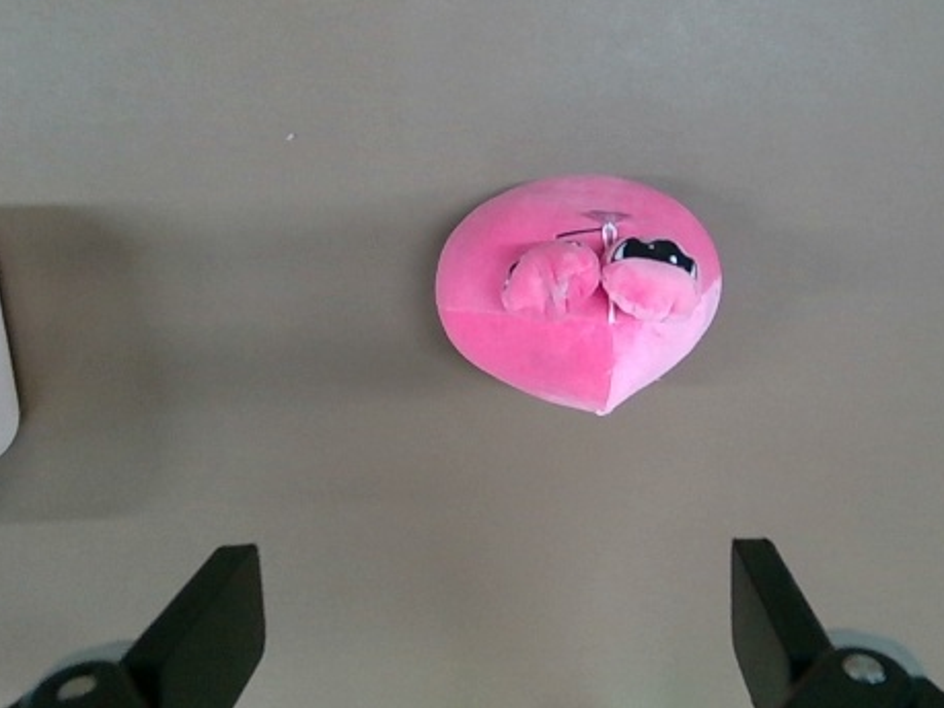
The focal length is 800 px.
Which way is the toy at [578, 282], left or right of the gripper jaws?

Right.

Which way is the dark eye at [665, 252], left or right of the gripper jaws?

Right.

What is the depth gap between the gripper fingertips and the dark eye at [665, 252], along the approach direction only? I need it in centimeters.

28.0 centimeters.

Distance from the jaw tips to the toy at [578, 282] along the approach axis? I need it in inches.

10.8 inches.

